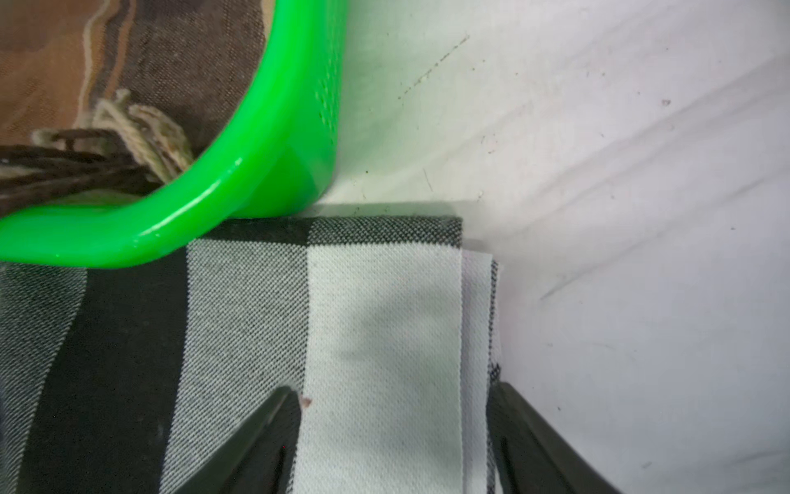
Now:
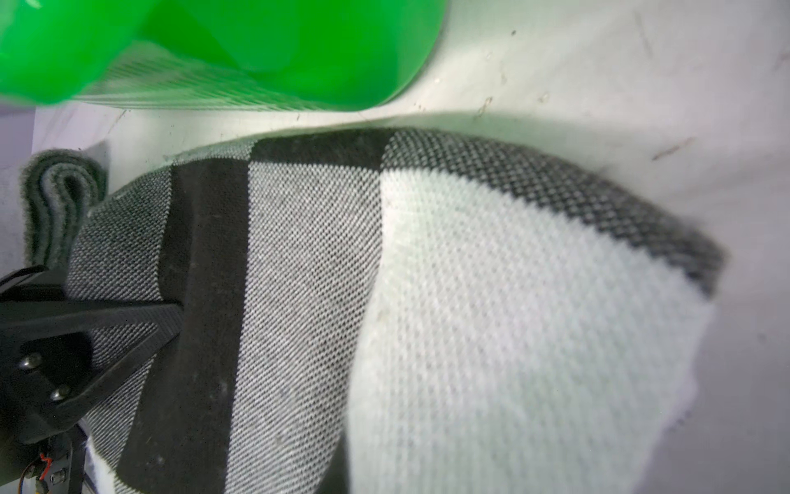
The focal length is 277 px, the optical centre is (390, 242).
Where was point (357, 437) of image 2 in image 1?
moved
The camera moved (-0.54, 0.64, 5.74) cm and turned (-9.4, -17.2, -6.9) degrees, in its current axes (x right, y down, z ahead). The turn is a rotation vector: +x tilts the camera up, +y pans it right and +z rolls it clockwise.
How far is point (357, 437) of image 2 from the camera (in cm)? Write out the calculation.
Match in image 1: it moved, so can't triangulate
Depth by eye ~ 7.1 cm
